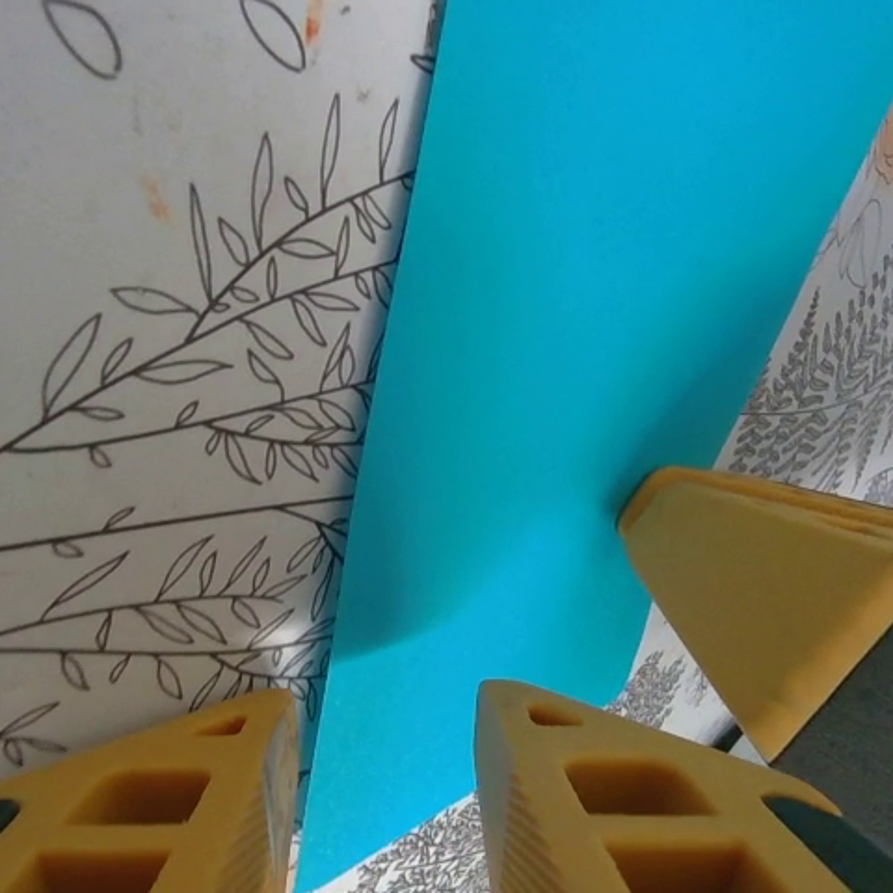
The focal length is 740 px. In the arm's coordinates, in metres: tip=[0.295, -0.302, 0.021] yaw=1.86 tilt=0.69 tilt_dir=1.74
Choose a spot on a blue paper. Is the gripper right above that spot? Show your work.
Blue paper: at (637, 168)
Where the gripper would land: (340, 674)
Error right in the picture ≈ 0.050 m
Error up in the picture ≈ 0.060 m
Picture right, in the arm's axes = (cos(yaw), sin(yaw)) = (cos(1.86), sin(1.86)) = (-0.285, 0.958)
Picture up, in the arm's axes = (-sin(yaw), cos(yaw)) = (-0.958, -0.285)
Move = error right · picture right + error up · picture up = 0.050 · (-0.285, 0.958) + 0.060 · (-0.958, -0.285) = (-0.072, 0.031) m
Goal = tip + move = (0.295, -0.302) + (-0.072, 0.031) = (0.223, -0.271) m
Length of the move = √((-0.072)² + 0.031²) = 0.078 m
Lined up (within 0.02 m)? 0.078 ≥ 0.02, so no
